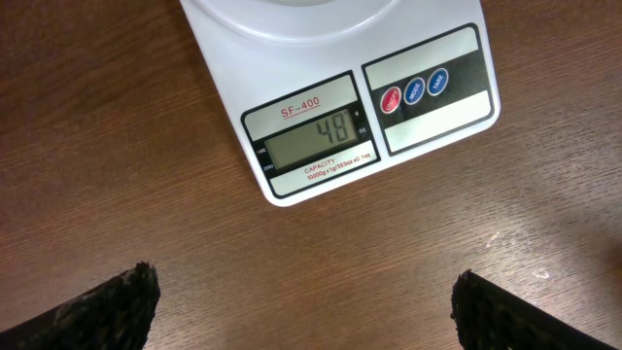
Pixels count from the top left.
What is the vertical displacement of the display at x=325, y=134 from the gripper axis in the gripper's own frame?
1.2 cm up.
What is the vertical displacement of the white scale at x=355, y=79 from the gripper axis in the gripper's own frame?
4.3 cm up.
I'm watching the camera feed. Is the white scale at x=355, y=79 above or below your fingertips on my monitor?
Above.
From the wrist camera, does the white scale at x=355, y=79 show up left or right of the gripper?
Right.
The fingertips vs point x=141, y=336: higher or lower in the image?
Higher.
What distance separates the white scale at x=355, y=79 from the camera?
17.8 cm.
